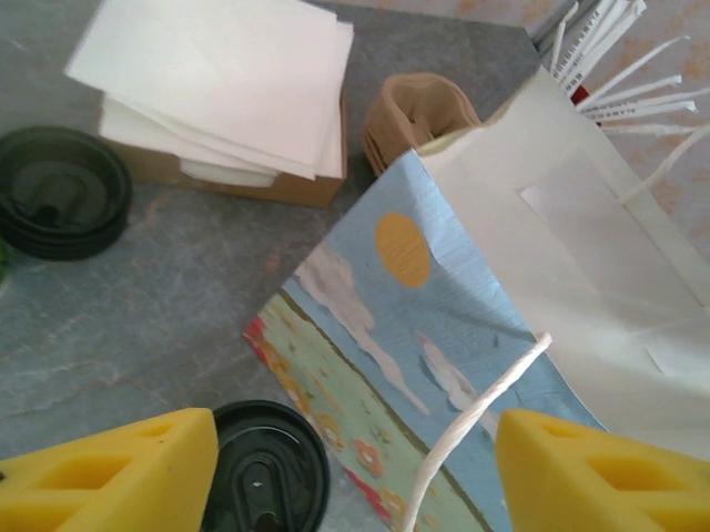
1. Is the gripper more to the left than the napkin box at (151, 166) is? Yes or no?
no
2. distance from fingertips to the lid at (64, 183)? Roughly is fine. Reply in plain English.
That's about 0.32 meters.
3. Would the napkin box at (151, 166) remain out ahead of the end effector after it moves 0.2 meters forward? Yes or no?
yes
